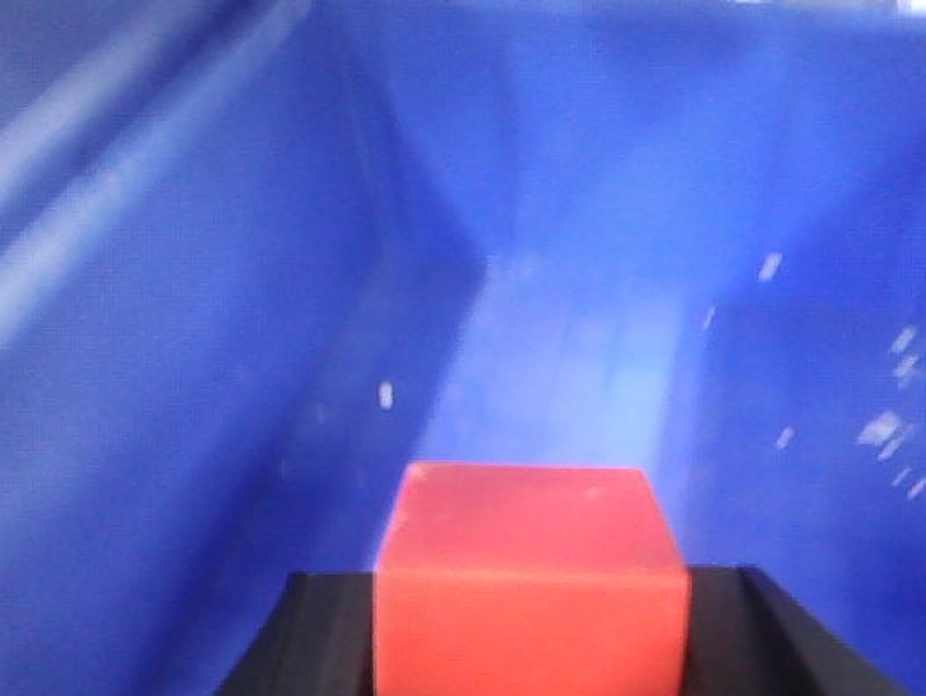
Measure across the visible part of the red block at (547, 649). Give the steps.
True span: about 3.4 cm
Edge pixels: (376, 646), (684, 652)
Span in the image = sqrt((684 - 376)^2 + (652 - 646)^2) = 308 px
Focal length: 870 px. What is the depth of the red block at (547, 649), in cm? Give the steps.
Depth = focal length * true span / span in the image = 870 * 3.4 / 308 = 9.6 cm
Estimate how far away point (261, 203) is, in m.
0.396
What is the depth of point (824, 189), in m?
0.443
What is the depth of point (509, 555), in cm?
9.7
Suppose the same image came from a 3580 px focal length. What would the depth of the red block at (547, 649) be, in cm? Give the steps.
Depth = focal length * true span / span in the image = 3580 * 3.4 / 308 = 39.5 cm
